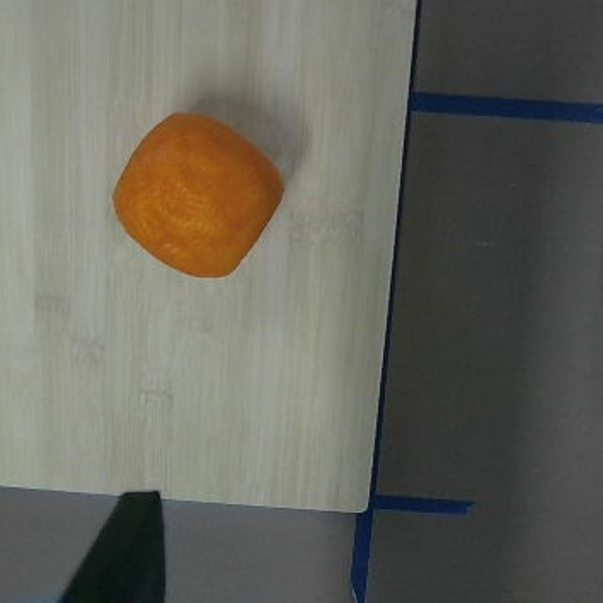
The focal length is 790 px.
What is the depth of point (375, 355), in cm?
40.3
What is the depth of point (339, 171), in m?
0.370
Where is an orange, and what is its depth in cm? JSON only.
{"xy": [196, 193], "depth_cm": 31.3}
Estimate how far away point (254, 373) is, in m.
0.406
